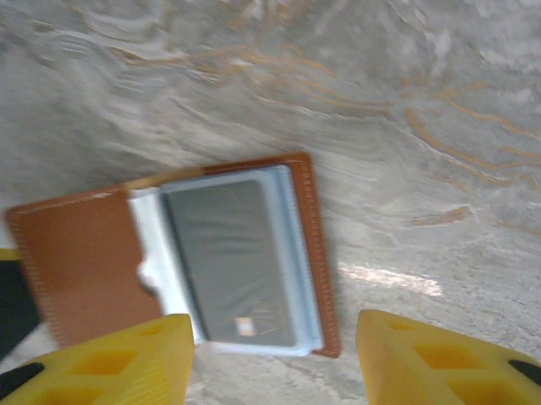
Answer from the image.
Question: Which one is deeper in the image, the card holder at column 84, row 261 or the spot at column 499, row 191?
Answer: The card holder at column 84, row 261, it's more distant.

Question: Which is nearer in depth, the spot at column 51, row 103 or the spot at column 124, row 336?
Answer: It looks like the spot at column 124, row 336 is nearer.

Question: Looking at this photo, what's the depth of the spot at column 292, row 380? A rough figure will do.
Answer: It's 196mm away.

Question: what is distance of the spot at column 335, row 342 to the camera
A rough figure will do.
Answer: I'd say 174mm.

